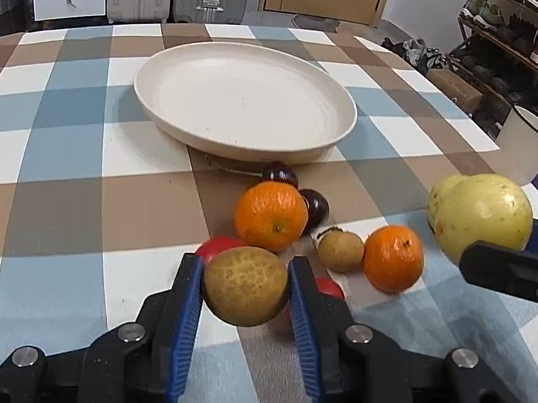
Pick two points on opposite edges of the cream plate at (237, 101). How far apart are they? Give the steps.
Physical size: about 22.6 cm
Edge pixels: (135, 82), (355, 122)
Size in pixels = sqrt((355 - 135)^2 + (122 - 82)^2) = 224 px
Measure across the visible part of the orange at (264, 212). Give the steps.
Physical size: about 4.8 cm
Edge pixels: (236, 205), (305, 224)
Size in pixels = sqrt((305 - 236)^2 + (224 - 205)^2) = 72 px
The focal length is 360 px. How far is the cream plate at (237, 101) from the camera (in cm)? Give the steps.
Distance from the camera = focal length * physical size / size in pixels = 360 * 22.6 / 224 = 36.3 cm
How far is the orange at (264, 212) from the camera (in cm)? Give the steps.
Distance from the camera = focal length * physical size / size in pixels = 360 * 4.8 / 72 = 24.0 cm
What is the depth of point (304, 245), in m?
0.26
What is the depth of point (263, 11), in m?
2.59
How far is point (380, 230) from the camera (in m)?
0.24
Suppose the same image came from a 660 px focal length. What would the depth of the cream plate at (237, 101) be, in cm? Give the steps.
Distance from the camera = focal length * physical size / size in pixels = 660 * 22.6 / 224 = 66.6 cm
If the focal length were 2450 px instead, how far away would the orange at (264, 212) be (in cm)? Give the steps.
Distance from the camera = focal length * physical size / size in pixels = 2450 * 4.8 / 72 = 163.3 cm
